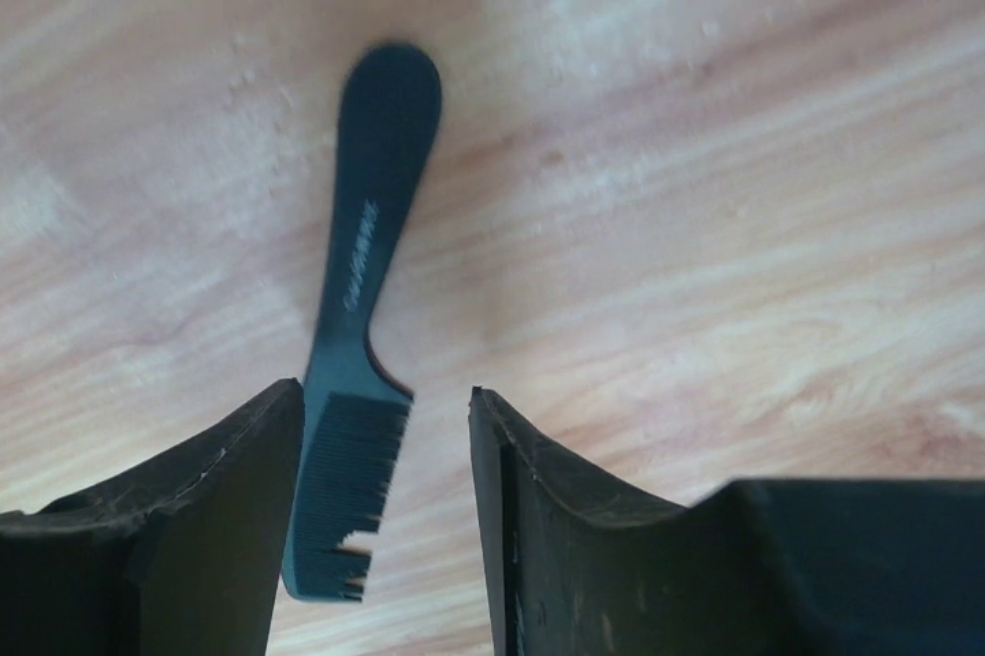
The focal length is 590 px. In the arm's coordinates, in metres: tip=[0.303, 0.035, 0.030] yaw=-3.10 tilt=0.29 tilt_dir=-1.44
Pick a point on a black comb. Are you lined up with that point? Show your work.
Black comb: pixel (359, 402)
Spot straight below the gripper: (388, 353)
Error right in the picture ≈ -0.009 m
Error up in the picture ≈ -0.018 m
Picture right, in the arm's axes = (cos(yaw), sin(yaw)) = (cos(-3.10), sin(-3.10)) = (-0.999, -0.042)
Picture up, in the arm's axes = (-sin(yaw), cos(yaw)) = (0.042, -0.999)
Move = error right × picture right + error up × picture up = -0.009 × (-0.999, -0.042) + (-0.018) × (0.042, -0.999) = (0.008, 0.018) m
New position = tip + move = (0.303, 0.035) + (0.008, 0.018) = (0.311, 0.053) m
Distance to move = √(0.008² + 0.018²) = 0.01970 m
Lined up (within 0.02 m)? 0.01970 < 0.02, so yes
